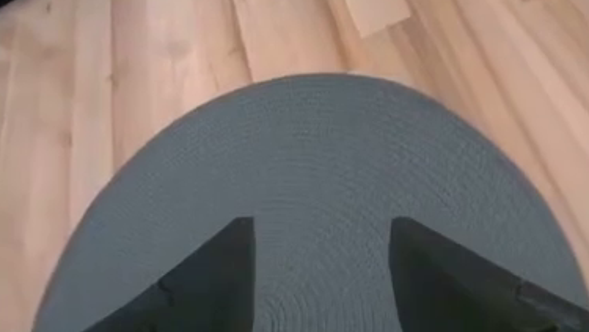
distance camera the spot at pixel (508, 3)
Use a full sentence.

The distance between the lens and the spot at pixel (508, 3) is 35.7 centimetres.

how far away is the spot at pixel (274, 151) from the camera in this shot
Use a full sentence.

In this image, the depth of the spot at pixel (274, 151) is roughly 37.2 centimetres.

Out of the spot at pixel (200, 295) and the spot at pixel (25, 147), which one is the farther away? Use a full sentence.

Comparing the spot at pixel (200, 295) with the spot at pixel (25, 147), the object at greater depth is the spot at pixel (25, 147).

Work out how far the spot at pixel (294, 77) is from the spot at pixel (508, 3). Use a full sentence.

The spot at pixel (508, 3) lies at a distance from the spot at pixel (294, 77) of about 16.1 centimetres.

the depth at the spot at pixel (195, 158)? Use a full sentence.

From where the picture was taken, the spot at pixel (195, 158) is about 39.6 centimetres away.

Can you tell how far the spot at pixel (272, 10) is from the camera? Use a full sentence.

Seen from the camera, the spot at pixel (272, 10) lies at a depth of 44.3 centimetres.

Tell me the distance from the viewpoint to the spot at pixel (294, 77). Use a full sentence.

The spot at pixel (294, 77) has a depth from the camera of 39.5 centimetres.

